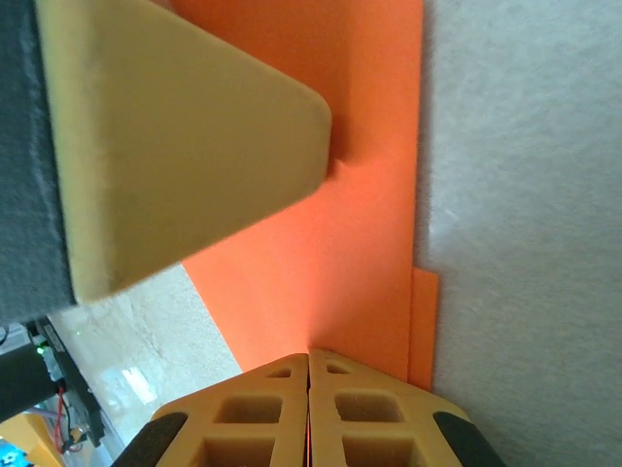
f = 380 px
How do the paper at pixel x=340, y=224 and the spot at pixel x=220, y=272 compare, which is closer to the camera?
The paper at pixel x=340, y=224

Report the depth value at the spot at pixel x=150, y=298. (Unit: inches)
6.5 in

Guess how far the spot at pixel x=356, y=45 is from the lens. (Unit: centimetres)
6.1 cm

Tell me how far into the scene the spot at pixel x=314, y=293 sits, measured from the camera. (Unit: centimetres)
8.5 cm

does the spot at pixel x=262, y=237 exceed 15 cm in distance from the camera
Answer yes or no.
No

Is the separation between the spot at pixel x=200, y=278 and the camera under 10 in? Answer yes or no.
Yes

